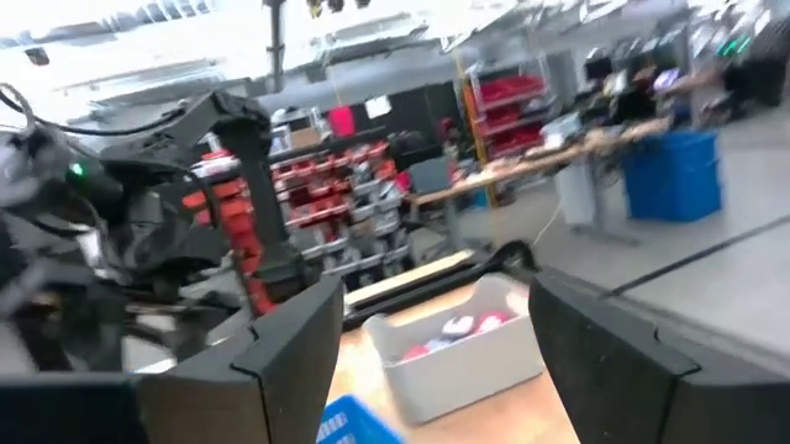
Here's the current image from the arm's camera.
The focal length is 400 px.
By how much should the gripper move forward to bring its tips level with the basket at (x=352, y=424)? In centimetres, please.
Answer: 21.5
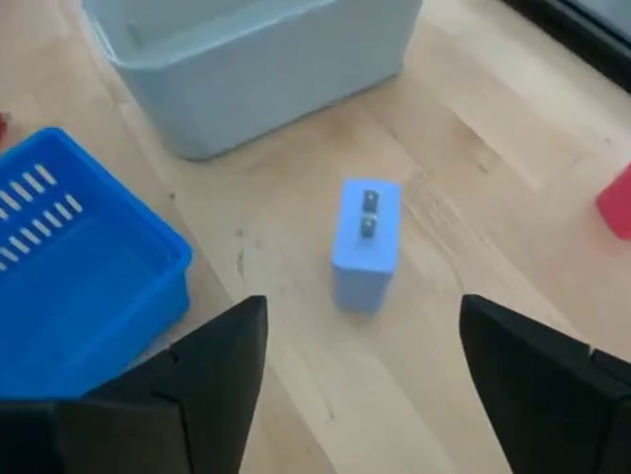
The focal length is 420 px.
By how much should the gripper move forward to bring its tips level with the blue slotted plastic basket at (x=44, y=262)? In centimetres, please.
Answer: 11.6
